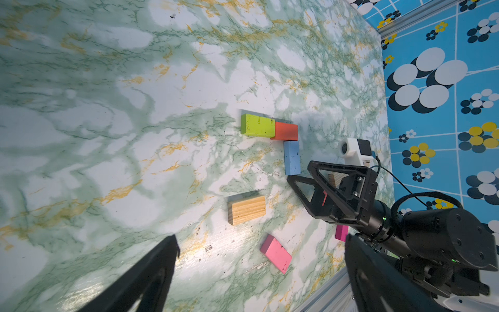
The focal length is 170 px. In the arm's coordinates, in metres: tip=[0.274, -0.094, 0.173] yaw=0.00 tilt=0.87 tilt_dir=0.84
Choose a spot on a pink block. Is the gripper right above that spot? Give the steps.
Pink block: at (276, 257)
Going straight down, the gripper lands at: (179, 203)
Offset right in the picture ≈ 0.152 m
Offset up in the picture ≈ -0.093 m
Picture right, in the arm's axes = (cos(yaw), sin(yaw)) = (cos(0.00), sin(0.00)) = (1.000, 0.000)
Picture up, in the arm's axes = (-sin(yaw), cos(yaw)) = (0.000, 1.000)
Move = offset right × picture right + offset up × picture up = 0.152 × (1.000, 0.000) + (-0.093) × (0.000, 1.000) = (0.152, -0.093) m
Target = tip + move = (0.274, -0.094) + (0.152, -0.093) = (0.426, -0.187) m
Distance to move = √(0.152² + (-0.093)²) = 0.178 m
Lined up (within 0.02 m)? 0.178 ≥ 0.02, so no
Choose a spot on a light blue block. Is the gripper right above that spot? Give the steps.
Light blue block: at (291, 158)
Going straight down, the gripper lands at: (179, 203)
Offset right in the picture ≈ 0.191 m
Offset up in the picture ≈ 0.061 m
Picture right, in the arm's axes = (cos(yaw), sin(yaw)) = (cos(0.00), sin(0.00)) = (1.000, 0.000)
Picture up, in the arm's axes = (-sin(yaw), cos(yaw)) = (0.000, 1.000)
Move = offset right × picture right + offset up × picture up = 0.191 × (1.000, 0.000) + 0.061 × (0.000, 1.000) = (0.191, 0.061) m
Target = tip + move = (0.274, -0.094) + (0.191, 0.061) = (0.465, -0.033) m
Distance to move = √(0.191² + 0.061²) = 0.201 m
Lined up (within 0.02 m)? 0.201 ≥ 0.02, so no
